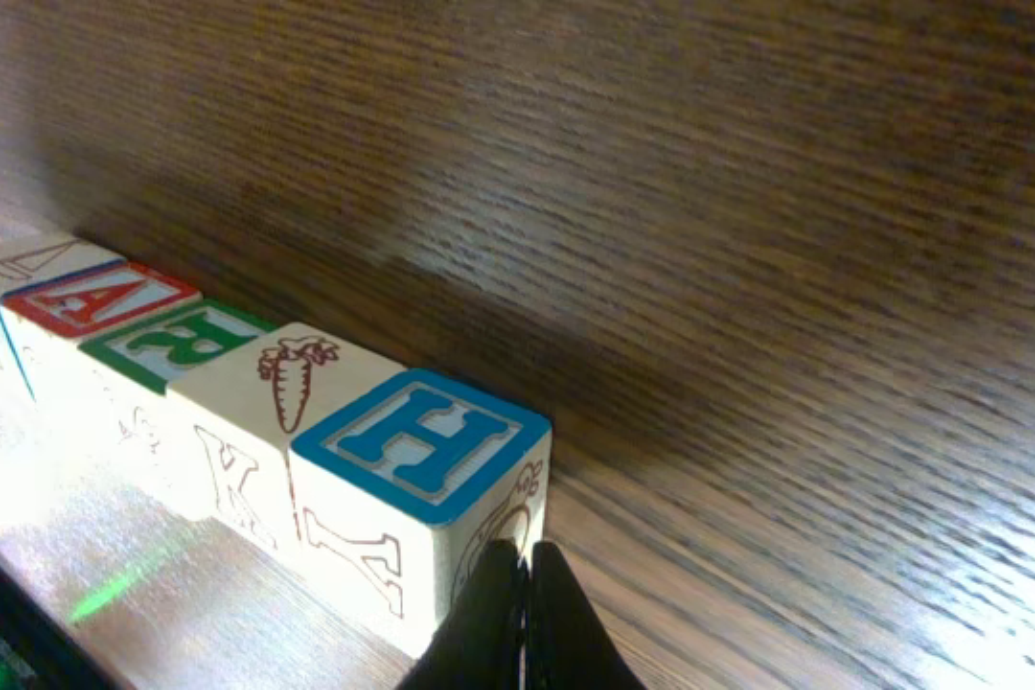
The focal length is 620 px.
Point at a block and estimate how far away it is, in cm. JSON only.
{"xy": [420, 466], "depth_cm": 8.9}
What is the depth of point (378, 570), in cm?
8.8
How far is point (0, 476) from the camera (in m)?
0.315
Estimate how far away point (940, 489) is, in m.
0.074
